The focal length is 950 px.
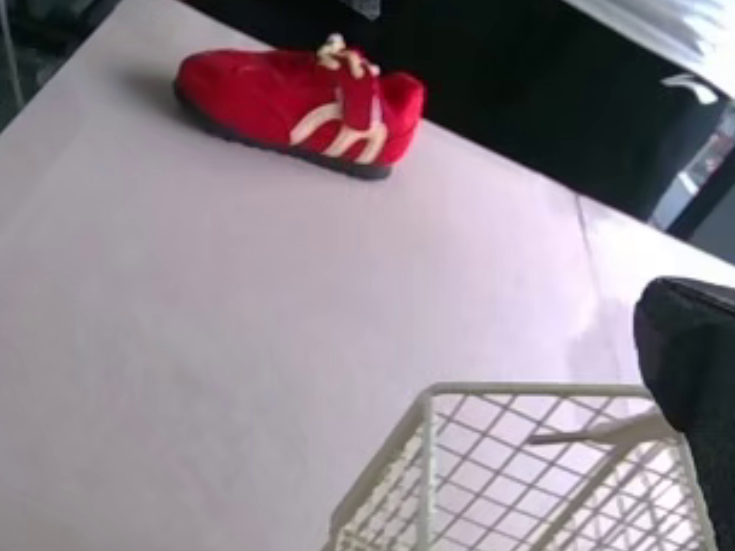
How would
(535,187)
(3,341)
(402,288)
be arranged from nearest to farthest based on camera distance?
(3,341), (402,288), (535,187)

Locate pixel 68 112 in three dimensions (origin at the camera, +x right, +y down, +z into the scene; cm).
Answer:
(-17.3, -9.4, 52.3)

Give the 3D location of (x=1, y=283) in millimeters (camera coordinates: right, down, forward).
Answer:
(-162, 4, 401)

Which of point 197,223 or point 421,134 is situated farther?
point 421,134

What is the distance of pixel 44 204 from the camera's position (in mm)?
453

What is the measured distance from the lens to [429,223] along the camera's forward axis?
603 mm

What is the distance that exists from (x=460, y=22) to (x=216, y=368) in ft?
1.984

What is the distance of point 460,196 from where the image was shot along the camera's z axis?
655 millimetres

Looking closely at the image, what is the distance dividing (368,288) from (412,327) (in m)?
0.032

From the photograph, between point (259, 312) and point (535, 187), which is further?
point (535, 187)

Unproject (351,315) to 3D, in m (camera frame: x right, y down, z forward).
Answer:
(-0.010, 0.021, 0.498)

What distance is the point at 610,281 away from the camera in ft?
2.146

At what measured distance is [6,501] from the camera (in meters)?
0.326

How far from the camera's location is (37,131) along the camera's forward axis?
0.495 meters

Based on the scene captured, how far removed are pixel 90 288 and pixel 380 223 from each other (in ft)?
0.681

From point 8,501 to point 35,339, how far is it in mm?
81

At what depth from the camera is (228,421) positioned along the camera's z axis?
1.324 ft

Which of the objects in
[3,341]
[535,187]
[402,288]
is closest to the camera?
[3,341]

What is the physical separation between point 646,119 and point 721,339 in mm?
869

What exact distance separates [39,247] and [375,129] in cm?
24.0

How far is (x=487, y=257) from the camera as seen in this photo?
60.1 cm

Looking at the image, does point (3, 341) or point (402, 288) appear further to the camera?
point (402, 288)

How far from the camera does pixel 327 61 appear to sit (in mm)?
587
